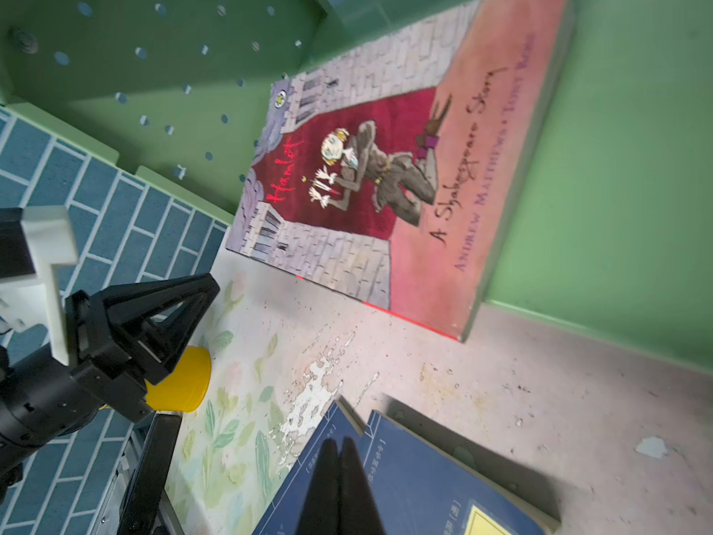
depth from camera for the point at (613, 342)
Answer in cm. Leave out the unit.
9.4
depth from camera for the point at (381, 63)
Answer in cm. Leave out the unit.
17.0
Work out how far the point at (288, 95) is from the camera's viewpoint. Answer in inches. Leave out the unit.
9.1
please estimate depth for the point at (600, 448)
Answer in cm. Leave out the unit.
17.9
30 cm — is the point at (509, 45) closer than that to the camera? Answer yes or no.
Yes
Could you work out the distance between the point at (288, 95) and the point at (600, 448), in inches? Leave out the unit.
11.5
